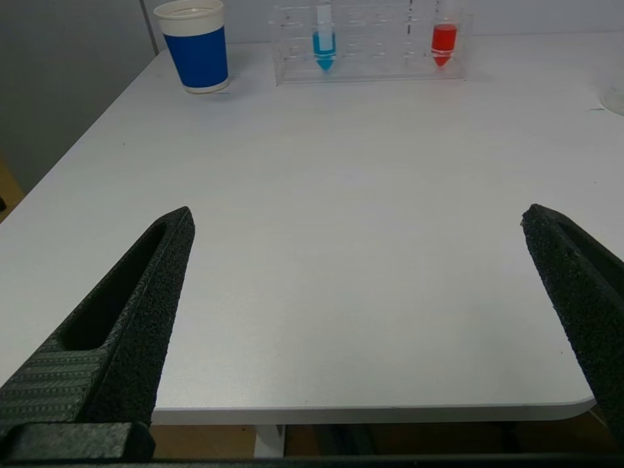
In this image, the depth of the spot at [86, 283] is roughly 0.300 metres.
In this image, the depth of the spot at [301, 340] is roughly 0.251 metres.
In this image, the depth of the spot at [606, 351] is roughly 0.083 metres.
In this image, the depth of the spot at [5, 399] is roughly 0.067 metres.
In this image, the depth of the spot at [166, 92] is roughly 0.545 metres.
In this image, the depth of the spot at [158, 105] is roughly 0.518 metres.
